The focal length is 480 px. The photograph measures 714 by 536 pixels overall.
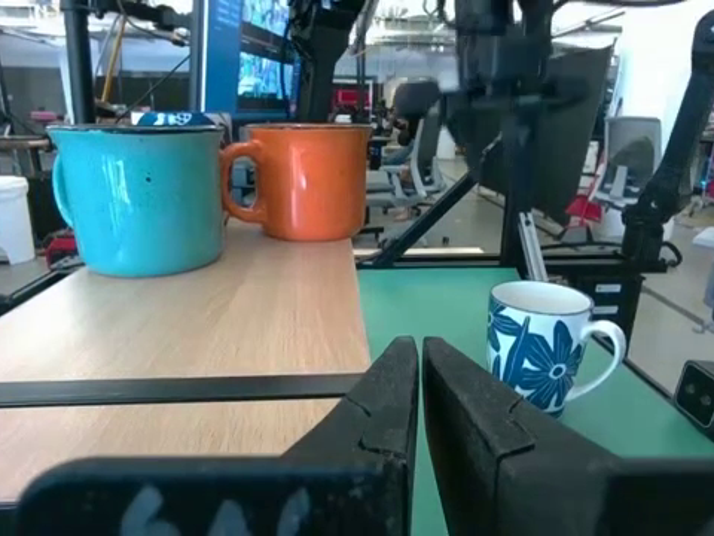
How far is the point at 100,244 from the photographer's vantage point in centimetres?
32.1

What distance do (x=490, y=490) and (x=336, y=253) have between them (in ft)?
1.051

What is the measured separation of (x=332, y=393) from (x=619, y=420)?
1.104 ft

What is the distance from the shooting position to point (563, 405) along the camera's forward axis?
0.404 metres

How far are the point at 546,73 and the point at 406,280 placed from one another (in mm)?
381

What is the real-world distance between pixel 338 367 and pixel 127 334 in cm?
11.3

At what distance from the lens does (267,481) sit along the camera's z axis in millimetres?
35

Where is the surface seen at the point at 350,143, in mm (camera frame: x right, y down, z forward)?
(-5, -105, 407)

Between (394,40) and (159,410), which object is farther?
(394,40)

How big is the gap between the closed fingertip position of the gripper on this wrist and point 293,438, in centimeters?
7.1

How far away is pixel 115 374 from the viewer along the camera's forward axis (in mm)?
203

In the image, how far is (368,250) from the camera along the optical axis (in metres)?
0.826

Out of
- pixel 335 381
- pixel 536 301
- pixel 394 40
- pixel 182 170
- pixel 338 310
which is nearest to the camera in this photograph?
pixel 335 381

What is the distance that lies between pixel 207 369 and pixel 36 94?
5422mm

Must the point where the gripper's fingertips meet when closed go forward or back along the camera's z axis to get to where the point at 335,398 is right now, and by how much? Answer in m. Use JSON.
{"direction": "forward", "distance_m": 0.075}

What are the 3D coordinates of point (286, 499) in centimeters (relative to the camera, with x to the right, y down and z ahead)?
(-0.5, 1.7, 3.5)

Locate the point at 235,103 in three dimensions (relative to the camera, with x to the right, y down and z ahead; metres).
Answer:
(-0.264, -0.360, 1.067)

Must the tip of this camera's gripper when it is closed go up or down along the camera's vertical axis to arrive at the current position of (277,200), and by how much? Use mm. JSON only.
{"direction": "up", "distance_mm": 77}

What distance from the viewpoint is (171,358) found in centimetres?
21.7

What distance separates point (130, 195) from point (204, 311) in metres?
0.098

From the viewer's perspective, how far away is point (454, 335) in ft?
1.872

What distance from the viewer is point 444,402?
0.081 metres

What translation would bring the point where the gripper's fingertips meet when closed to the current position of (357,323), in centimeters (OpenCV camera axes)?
(-1.4, 0.8, 13.9)

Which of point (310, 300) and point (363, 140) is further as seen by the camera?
point (363, 140)

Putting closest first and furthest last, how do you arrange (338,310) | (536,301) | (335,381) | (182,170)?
(335,381) → (338,310) → (182,170) → (536,301)

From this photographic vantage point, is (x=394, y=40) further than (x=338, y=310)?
Yes

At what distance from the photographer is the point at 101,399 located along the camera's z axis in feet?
0.605
